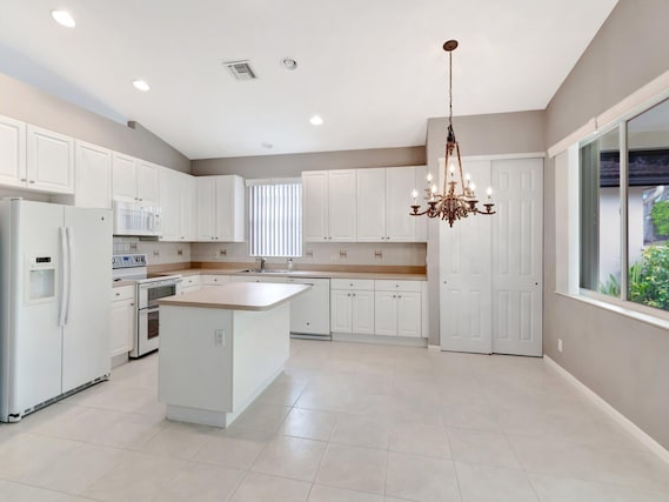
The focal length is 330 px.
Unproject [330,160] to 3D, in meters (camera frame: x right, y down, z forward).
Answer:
(-0.06, -1.38, 5.10)

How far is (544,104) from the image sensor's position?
374cm

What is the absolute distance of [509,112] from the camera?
3.88 meters

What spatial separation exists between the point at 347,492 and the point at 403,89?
11.7 feet

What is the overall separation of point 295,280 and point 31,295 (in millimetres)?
2729

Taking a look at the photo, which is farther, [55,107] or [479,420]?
[55,107]

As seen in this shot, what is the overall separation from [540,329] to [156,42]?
4998mm

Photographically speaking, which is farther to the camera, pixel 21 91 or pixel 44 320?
pixel 21 91

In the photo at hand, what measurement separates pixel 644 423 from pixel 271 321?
2.82m

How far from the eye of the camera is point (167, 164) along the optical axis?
16.4 feet

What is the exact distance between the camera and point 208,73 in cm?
343

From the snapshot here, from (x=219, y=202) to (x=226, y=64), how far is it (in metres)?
2.35

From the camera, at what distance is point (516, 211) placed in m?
3.92

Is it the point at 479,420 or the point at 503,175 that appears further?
the point at 503,175

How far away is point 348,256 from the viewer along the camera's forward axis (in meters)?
5.11

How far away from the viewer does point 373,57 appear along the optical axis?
3.11 metres

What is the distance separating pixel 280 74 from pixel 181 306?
249cm

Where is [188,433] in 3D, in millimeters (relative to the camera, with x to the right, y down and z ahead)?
(-1026, 1281, 2328)

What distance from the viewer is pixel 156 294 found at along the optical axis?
404 cm

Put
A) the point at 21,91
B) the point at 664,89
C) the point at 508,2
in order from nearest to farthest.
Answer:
1. the point at 664,89
2. the point at 508,2
3. the point at 21,91

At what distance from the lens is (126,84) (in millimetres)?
3657

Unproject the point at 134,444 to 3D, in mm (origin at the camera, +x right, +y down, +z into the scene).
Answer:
(-1318, 1279, 2178)

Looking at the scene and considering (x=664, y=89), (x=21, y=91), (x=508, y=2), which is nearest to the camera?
(x=664, y=89)
